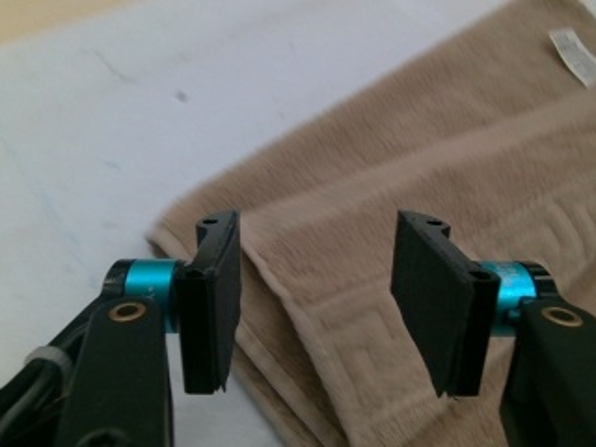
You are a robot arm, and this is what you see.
<question>Is the spot at pixel 38,62 nearer the camera than the spot at pixel 455,369 is?</question>
<answer>Nope.</answer>
<question>Is the spot at pixel 483,250 nearer the camera than the spot at pixel 351,386 is?</question>
<answer>Nope.</answer>
<question>Estimate how far from the lens the spot at pixel 487,427 is. Use cm. Digits only.</question>
<answer>16.4</answer>
<question>What's the distance between the spot at pixel 267,386 and the spot at pixel 487,427 in cm? Digits only.</question>
<answer>9.0</answer>
<question>Using depth, how far is the spot at pixel 483,250 from the spot at pixel 254,278 in cm? Digits only.</question>
<answer>11.5</answer>
<question>depth from camera for the spot at pixel 267,386
Use cm. Digits only.</question>
<answer>16.0</answer>
